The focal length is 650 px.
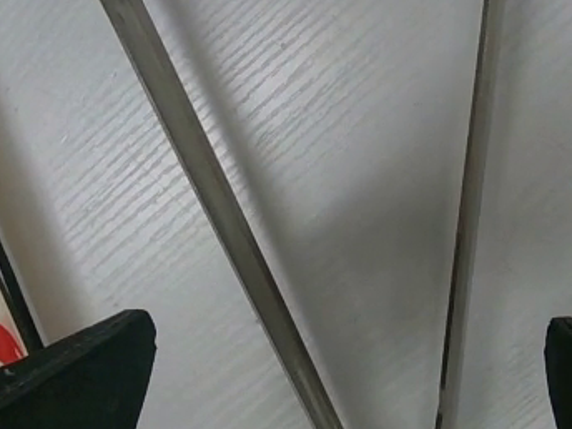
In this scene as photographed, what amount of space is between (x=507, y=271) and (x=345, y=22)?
0.278 feet

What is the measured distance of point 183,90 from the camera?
19.7 centimetres

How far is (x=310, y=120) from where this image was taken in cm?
19.0

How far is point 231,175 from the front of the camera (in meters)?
0.199

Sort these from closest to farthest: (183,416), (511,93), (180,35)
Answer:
1. (511,93)
2. (180,35)
3. (183,416)

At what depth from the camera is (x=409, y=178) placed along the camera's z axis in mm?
186

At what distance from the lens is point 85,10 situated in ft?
0.656

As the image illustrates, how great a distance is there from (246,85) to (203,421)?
0.363ft

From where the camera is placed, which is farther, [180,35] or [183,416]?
[183,416]

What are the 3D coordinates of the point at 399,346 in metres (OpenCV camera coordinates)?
(0.035, 0.041, 0.196)

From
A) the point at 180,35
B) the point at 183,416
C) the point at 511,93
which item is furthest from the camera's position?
the point at 183,416

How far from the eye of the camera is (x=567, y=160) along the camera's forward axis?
0.569ft

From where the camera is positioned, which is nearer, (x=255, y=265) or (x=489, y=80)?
(x=489, y=80)

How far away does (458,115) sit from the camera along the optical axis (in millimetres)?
179

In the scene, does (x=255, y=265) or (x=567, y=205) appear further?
(x=255, y=265)

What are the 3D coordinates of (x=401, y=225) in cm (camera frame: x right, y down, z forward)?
(3.4, 0.3, 18.9)

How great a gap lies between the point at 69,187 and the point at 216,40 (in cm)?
6.6

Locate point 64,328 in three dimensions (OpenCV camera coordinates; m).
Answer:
(-0.073, 0.038, 0.224)

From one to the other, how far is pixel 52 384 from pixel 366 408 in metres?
0.117

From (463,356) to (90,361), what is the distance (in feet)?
0.373

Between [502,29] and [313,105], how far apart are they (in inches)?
2.21

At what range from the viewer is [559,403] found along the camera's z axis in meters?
0.130

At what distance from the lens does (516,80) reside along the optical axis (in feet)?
0.568
